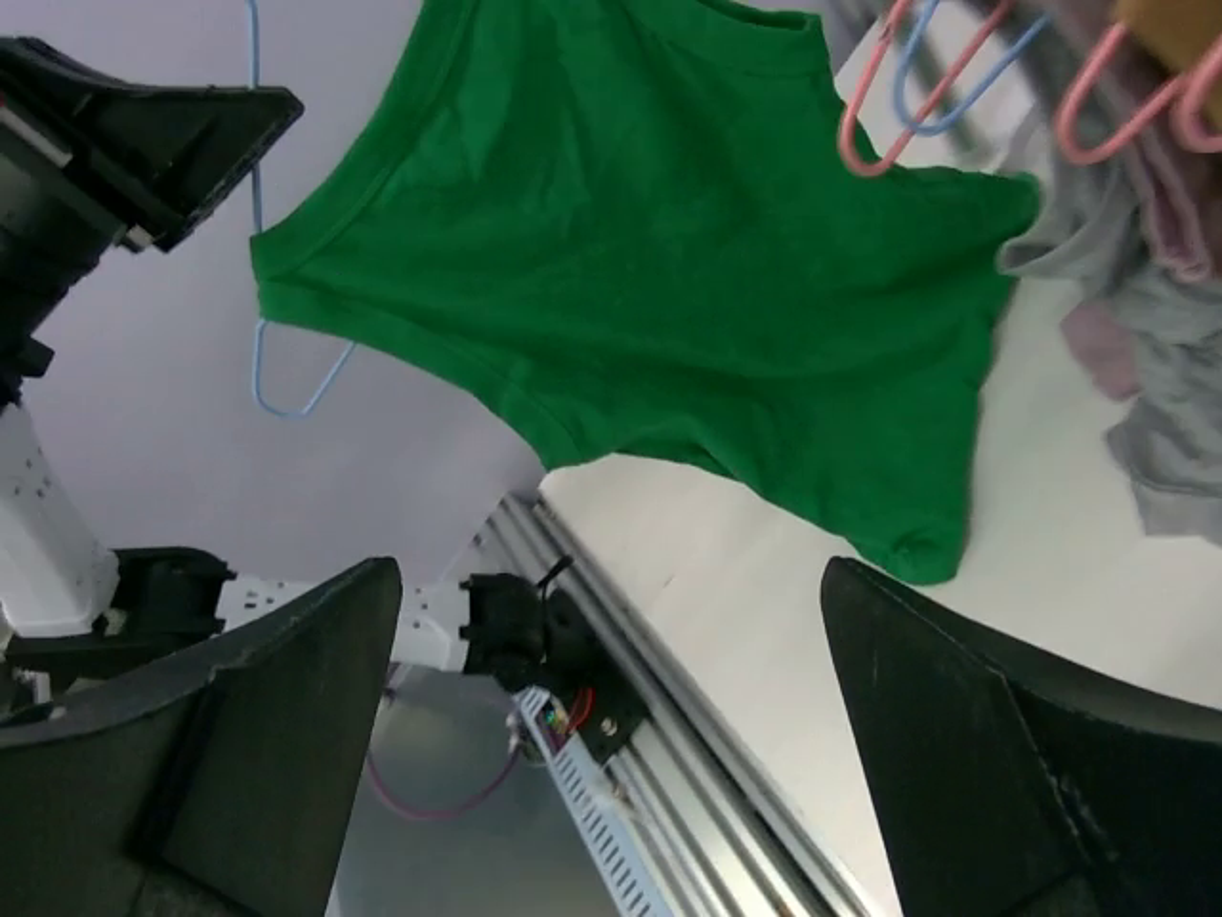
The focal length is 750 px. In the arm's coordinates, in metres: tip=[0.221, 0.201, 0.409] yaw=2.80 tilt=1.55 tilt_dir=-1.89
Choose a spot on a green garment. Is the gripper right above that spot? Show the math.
Green garment: at (596, 214)
Going straight down, the gripper lands at: (1139, 857)
Gap right in the image ≈ -0.079 m
Gap up in the image ≈ 0.287 m
Image right, in the arm's axes = (cos(yaw), sin(yaw)) = (cos(2.80), sin(2.80)) = (-0.942, 0.335)
Image up, in the arm's axes = (-sin(yaw), cos(yaw)) = (-0.335, -0.942)
Move = gap right * image right + gap up * image up = -0.079 * (-0.942, 0.335) + 0.287 * (-0.335, -0.942) = (-0.022, -0.297) m
New position = tip + move = (0.221, 0.201) + (-0.022, -0.297) = (0.199, -0.096) m
Length of the move = sqrt((-0.022)^2 + (-0.297)^2) = 0.298 m
Lined up (within 0.02 m)? 0.298 >= 0.02, so no
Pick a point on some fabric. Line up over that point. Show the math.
Fabric: at (1169, 33)
Going straight down, the gripper lands at: (1139, 857)
Gap right in the image ≈ 0.150 m
Gap up in the image ≈ 0.170 m
Image right, in the arm's axes = (cos(yaw), sin(yaw)) = (cos(2.80), sin(2.80)) = (-0.942, 0.335)
Image up, in the arm's axes = (-sin(yaw), cos(yaw)) = (-0.335, -0.942)
Move = gap right * image right + gap up * image up = 0.150 * (-0.942, 0.335) + 0.170 * (-0.335, -0.942) = (-0.198, -0.110) m
New position = tip + move = (0.221, 0.201) + (-0.198, -0.110) = (0.023, 0.091) m
Length of the move = sqrt((-0.198)^2 + (-0.110)^2) = 0.227 m
Lined up before the move (within 0.02 m)? 0.227 >= 0.02, so no
